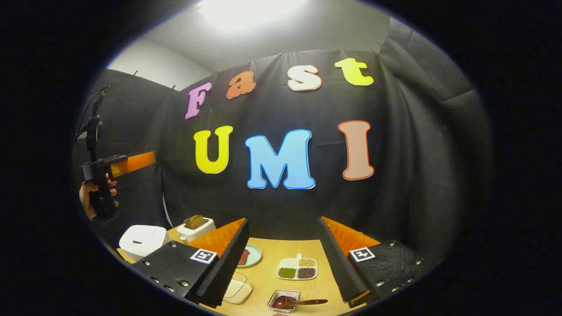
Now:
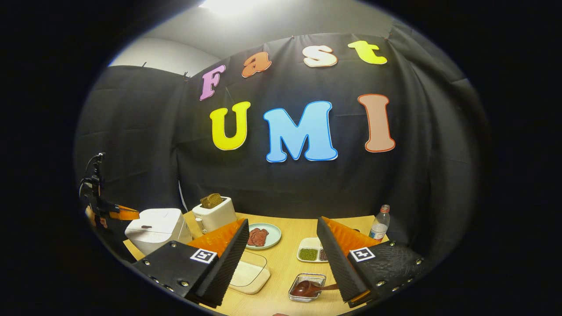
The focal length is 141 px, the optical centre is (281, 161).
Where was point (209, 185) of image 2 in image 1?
[193, 205]
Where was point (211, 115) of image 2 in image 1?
[195, 137]
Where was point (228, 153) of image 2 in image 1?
[210, 176]
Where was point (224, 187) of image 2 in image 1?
[207, 208]
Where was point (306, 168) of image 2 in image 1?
[285, 194]
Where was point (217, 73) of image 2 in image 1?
[203, 91]
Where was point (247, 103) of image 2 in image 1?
[230, 128]
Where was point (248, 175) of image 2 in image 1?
[229, 198]
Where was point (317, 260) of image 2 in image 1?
[295, 278]
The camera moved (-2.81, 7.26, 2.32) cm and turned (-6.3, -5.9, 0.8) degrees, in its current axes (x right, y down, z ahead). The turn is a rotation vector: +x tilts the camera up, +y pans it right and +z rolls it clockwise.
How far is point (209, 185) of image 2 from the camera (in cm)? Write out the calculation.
Match in image 1: (193, 205)
Lens distortion: too large to triangulate
Depth ≈ 87.4 cm
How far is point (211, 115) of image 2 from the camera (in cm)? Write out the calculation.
Match in image 1: (195, 137)
Lens distortion: too large to triangulate
Depth ≈ 81.5 cm
